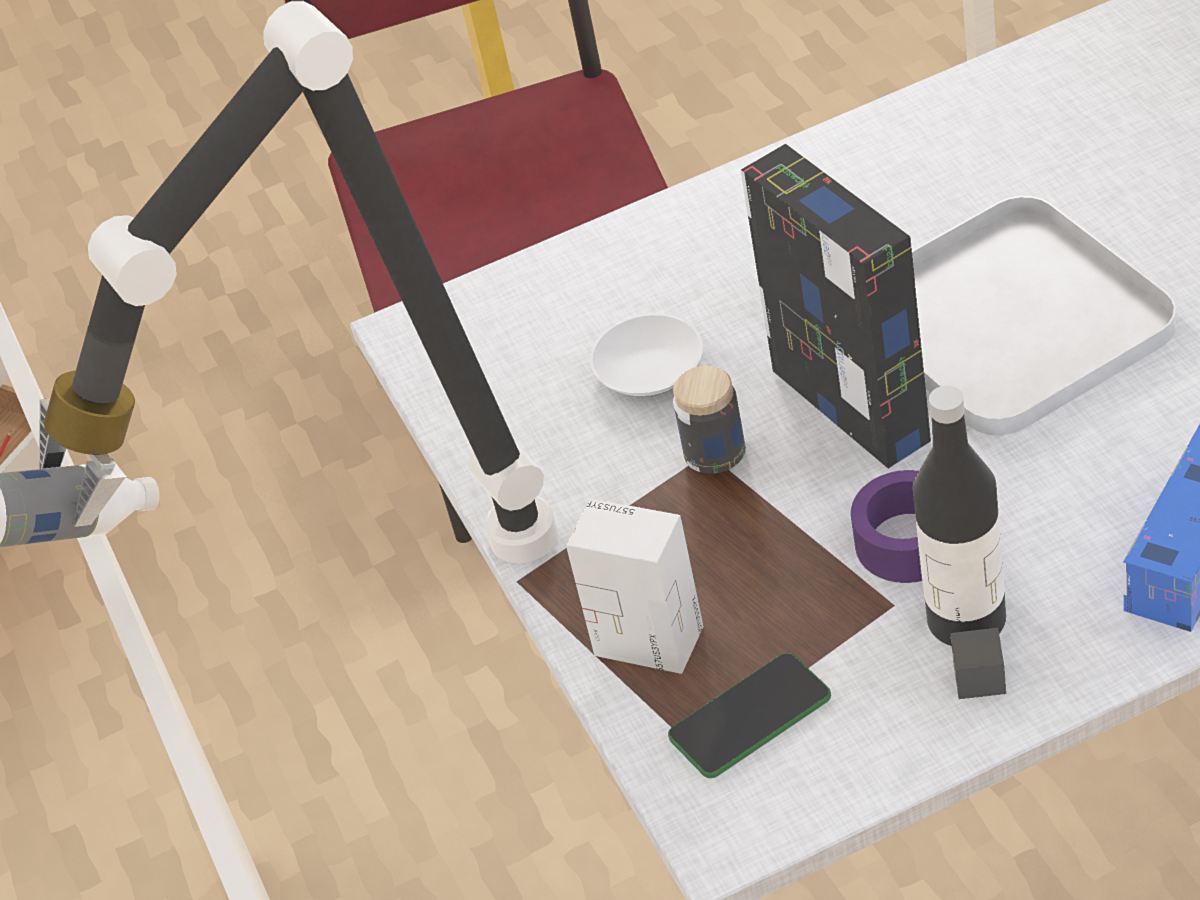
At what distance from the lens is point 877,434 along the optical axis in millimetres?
2560

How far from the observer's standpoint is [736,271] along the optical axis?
2.83 metres

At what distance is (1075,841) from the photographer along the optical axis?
3.19m

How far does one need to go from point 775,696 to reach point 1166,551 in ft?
1.28

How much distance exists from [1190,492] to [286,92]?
0.94 metres

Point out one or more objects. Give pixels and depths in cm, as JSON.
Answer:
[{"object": "box", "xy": [838, 303], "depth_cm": 247.6}, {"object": "jar", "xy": [708, 419], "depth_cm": 255.5}]

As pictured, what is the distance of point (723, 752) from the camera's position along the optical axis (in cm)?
235.6

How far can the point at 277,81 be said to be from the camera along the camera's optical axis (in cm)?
208.3

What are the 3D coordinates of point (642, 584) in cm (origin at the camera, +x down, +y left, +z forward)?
(12.6, -4.0, 235.7)

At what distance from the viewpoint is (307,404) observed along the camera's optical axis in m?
3.99

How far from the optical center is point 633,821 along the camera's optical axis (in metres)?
3.33

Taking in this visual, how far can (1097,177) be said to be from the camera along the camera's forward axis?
9.316 ft

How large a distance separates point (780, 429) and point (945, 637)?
343mm

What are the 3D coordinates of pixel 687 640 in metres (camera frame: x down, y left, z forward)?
(0.184, -0.084, 2.439)

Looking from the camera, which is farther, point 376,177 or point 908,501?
point 908,501

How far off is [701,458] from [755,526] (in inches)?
3.76

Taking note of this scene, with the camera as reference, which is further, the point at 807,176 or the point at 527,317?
the point at 527,317

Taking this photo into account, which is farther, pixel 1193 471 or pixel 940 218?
pixel 940 218
